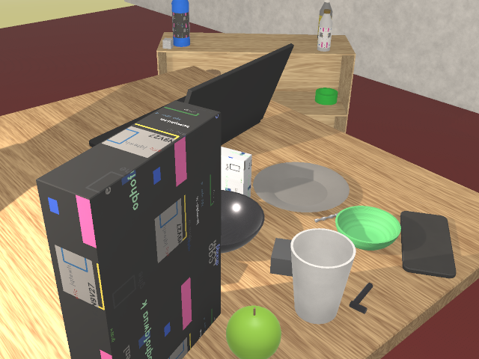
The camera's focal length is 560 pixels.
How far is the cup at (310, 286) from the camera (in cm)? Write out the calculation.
Real span: about 11.8 cm
Opposite edges: (301, 318), (328, 229)
Apparent span = sqrt((328 - 301)^2 + (318 - 229)^2) = 93 px
Distance from the camera = focal length * real span / apparent span = 560 * 11.8 / 93 = 71.1 cm
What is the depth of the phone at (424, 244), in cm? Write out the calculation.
Real span: about 7.6 cm
Opposite edges: (401, 245), (450, 243)
Apparent span = sqrt((450 - 401)^2 + (245 - 243)^2) = 49 px
Distance from the camera = focal length * real span / apparent span = 560 * 7.6 / 49 = 86.9 cm
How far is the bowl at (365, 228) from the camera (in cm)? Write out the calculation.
Real span: about 9.4 cm
Opposite edges: (337, 228), (400, 228)
Apparent span = 400 - 337 = 63 px
Distance from the camera = focal length * real span / apparent span = 560 * 9.4 / 63 = 83.6 cm
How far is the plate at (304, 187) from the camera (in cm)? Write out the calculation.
Real span: about 16.3 cm
Opposite edges: (254, 187), (348, 187)
Apparent span = 348 - 254 = 94 px
Distance from the camera = focal length * real span / apparent span = 560 * 16.3 / 94 = 97.1 cm
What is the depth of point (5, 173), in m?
1.017
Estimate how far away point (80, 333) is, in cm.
53.3
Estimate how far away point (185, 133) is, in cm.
53.3
